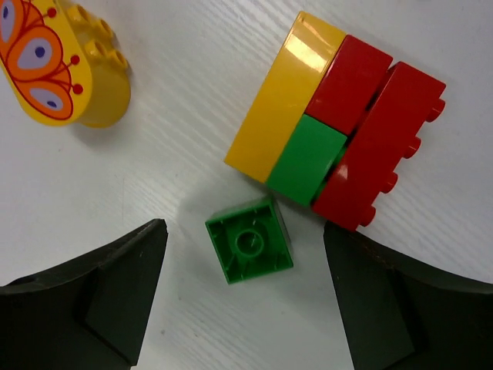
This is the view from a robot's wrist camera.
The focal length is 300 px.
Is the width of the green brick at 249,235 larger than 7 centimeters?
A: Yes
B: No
B
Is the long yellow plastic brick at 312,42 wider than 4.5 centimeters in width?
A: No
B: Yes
A
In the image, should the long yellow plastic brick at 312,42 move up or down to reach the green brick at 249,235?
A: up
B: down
B
